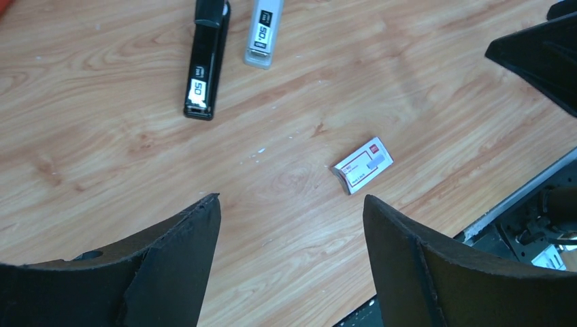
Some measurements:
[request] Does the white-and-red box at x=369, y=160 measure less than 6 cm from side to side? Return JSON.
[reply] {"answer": true}
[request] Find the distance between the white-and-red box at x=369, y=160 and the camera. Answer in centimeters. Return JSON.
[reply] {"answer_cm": 35.4}
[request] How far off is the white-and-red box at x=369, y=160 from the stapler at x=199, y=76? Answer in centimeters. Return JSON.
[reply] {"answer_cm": 21.3}
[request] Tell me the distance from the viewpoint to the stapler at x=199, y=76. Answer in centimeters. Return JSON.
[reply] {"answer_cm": 29.1}
